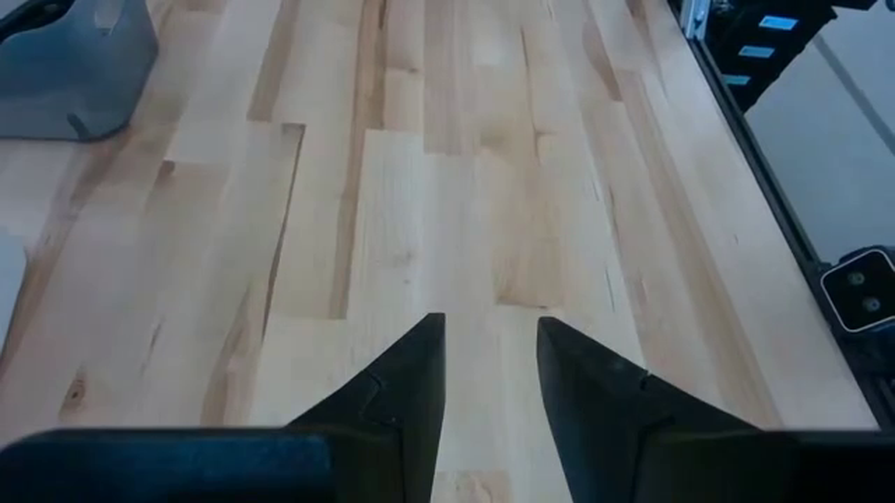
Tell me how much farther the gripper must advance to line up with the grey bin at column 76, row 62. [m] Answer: 0.190
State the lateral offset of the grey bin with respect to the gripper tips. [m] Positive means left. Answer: +0.233
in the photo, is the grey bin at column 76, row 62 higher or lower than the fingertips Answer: higher
